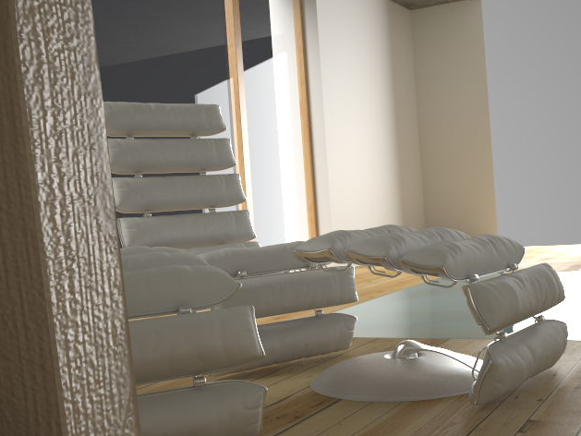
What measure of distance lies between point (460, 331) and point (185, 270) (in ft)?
5.12

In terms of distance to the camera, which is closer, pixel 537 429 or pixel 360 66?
pixel 537 429

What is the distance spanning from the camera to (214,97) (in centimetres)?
540

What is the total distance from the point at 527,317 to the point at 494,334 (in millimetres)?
828

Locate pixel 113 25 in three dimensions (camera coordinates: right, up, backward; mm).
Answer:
(-984, 1071, -4580)

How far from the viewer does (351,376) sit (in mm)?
2226

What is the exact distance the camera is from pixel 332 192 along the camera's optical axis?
6.50m

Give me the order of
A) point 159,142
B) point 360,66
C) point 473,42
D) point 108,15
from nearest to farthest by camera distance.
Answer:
point 159,142, point 108,15, point 360,66, point 473,42

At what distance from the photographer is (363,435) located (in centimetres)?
180

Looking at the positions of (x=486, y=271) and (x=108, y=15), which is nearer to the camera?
(x=486, y=271)

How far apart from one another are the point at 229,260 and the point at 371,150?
188 inches

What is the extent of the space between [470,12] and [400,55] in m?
0.82

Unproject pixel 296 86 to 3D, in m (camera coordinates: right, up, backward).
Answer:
(0.05, 1.03, -6.39)

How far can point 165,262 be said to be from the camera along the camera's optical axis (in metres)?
1.98

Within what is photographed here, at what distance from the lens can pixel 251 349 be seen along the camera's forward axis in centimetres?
176

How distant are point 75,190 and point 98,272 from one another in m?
0.03

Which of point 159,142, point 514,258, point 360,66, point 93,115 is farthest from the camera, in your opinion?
point 360,66

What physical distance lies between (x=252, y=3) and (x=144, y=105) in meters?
2.92

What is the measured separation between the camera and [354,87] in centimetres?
696

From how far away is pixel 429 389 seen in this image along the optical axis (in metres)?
2.10

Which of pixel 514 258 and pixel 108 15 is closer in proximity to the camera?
pixel 514 258

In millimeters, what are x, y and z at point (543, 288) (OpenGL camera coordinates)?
(674, -188, -2157)

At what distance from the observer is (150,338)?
1.67 metres
